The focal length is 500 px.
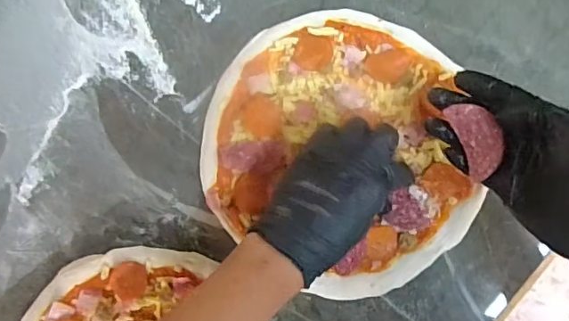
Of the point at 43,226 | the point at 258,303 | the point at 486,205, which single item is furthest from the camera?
the point at 43,226

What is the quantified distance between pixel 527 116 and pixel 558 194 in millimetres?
61

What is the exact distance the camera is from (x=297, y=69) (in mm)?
511

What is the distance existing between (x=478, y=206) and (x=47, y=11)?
19.70 inches

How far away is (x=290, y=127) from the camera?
509 mm

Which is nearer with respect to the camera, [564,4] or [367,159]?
[367,159]

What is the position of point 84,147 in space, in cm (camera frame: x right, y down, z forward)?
(-21.4, -1.4, 53.5)

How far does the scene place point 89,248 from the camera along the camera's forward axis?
1.720 feet

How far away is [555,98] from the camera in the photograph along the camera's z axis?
0.489 m

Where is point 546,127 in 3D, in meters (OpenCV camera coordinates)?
(0.187, -0.023, 0.358)

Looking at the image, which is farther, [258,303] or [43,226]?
[43,226]

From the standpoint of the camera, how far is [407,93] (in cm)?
49.9

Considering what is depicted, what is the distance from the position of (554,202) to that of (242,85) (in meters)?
0.304

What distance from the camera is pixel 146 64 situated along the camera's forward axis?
0.539 m

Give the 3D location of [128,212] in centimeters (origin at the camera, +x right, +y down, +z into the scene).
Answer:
(-16.4, 5.5, 52.5)

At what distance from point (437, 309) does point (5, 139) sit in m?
0.486

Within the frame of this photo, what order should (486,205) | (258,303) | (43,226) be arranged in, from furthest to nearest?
(43,226) > (486,205) > (258,303)

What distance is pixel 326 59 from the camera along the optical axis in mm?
509

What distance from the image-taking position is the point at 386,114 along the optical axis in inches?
19.70

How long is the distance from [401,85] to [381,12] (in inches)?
3.11

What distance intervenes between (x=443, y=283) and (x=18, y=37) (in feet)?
1.712

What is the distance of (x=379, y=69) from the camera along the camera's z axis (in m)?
0.505

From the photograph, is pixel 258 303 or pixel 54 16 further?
pixel 54 16
